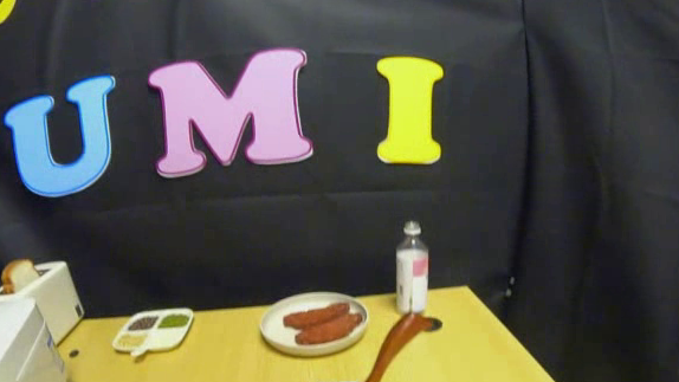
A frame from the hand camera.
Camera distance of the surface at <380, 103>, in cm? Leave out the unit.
89.7
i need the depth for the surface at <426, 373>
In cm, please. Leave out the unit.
49.7
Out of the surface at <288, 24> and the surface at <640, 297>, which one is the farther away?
surface at <288, 24>
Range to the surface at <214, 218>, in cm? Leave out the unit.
84.7
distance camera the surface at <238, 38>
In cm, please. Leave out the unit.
81.7
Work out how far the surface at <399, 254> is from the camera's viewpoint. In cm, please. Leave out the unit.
69.7
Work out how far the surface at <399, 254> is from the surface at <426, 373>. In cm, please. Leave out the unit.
26.3
